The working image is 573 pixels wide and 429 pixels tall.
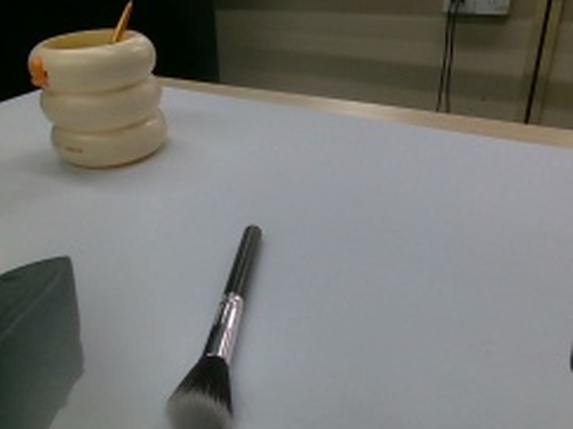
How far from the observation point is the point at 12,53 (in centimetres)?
104.5

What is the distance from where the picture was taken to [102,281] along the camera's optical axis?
0.295 m

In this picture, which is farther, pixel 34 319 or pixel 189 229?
pixel 189 229

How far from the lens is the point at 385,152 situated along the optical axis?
43.6 cm

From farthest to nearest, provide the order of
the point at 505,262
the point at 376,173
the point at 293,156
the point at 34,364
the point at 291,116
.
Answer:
the point at 291,116, the point at 293,156, the point at 376,173, the point at 505,262, the point at 34,364

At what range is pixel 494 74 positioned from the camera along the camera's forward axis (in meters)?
1.447

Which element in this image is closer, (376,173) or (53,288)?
(53,288)

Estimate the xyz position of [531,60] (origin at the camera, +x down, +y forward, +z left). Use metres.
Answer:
(-0.410, 1.388, -0.653)

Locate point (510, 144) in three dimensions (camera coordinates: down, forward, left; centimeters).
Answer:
(-5.8, 43.4, -18.8)

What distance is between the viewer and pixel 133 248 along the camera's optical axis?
0.324 meters

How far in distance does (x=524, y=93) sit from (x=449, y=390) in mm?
1413

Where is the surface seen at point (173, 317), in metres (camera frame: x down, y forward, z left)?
(0.054, 0.264, 0.059)

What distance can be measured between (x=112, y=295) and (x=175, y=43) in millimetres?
1281

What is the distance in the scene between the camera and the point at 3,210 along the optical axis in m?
0.380

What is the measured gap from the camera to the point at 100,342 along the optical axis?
0.819ft

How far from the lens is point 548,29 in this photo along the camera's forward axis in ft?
4.404

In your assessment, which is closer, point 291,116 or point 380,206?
point 380,206

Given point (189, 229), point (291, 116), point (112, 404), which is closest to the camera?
point (112, 404)

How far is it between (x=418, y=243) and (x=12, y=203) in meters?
0.302

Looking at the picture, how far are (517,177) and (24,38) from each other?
1036mm

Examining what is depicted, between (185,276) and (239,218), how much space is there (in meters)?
0.071

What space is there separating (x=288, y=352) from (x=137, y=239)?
5.74 inches

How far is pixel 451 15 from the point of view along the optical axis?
1.427 metres
